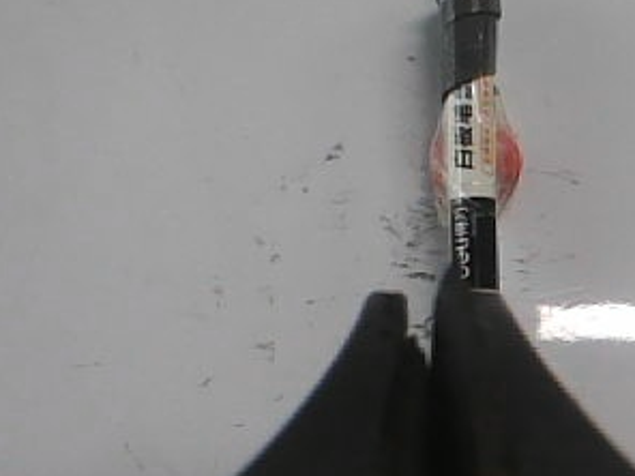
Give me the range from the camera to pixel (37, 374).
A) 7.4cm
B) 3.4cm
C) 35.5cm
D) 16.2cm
C)

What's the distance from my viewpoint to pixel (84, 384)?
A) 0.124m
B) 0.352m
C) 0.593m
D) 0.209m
B)

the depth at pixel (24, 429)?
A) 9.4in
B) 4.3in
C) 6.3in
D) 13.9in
D)

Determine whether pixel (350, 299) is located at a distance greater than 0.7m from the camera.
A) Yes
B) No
B)

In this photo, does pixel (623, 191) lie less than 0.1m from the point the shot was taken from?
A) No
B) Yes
A)

